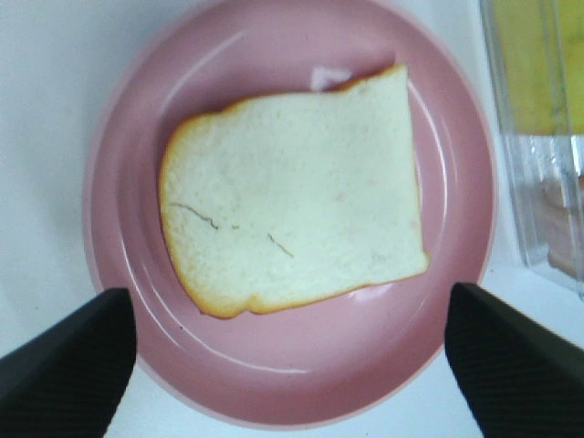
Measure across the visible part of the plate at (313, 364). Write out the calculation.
Physical size ≈ 20.5 cm
Edge pixels: (85, 213), (493, 213)
Size in pixels = 493 - 85 = 408 px
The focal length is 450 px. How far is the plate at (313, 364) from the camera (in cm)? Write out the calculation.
Distance = focal length · physical size / size in pixels = 450 · 20.5 / 408 = 22.6 cm
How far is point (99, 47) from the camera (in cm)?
20.6
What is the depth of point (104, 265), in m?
0.202
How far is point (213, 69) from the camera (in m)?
0.213
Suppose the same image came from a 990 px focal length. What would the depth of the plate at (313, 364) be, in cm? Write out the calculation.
Distance = focal length · physical size / size in pixels = 990 · 20.5 / 408 = 49.7 cm
